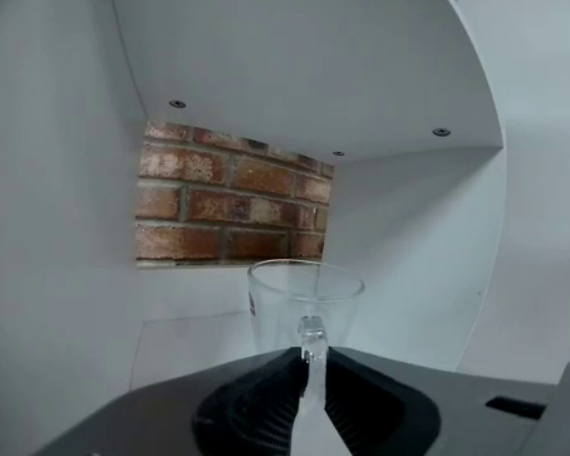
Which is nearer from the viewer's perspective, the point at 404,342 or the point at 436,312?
the point at 436,312

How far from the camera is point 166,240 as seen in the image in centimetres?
27.5

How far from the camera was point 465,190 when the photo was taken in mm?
128

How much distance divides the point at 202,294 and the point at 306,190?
0.266 metres

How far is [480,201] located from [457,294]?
0.286ft

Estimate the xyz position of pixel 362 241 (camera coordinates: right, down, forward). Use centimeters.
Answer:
(10.0, 1.6, 23.3)

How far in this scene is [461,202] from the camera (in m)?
0.131

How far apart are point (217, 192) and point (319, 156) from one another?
167 mm

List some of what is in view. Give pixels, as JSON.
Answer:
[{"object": "white shelf", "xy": [281, 49]}, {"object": "clear glass cup", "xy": [305, 299]}]

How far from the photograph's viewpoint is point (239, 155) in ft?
1.033

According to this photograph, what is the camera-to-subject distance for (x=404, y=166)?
0.611ft

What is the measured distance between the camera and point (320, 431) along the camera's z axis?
0.299 ft

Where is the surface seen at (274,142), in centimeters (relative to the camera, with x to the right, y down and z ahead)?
(-1.5, -10.9, 23.8)

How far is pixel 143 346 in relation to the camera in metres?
0.149

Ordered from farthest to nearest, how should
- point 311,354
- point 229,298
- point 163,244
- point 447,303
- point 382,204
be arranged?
point 163,244, point 229,298, point 382,204, point 447,303, point 311,354

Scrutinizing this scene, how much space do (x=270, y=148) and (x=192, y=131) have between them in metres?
0.132

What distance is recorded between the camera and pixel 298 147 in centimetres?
24.3

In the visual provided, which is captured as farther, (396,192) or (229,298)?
(229,298)
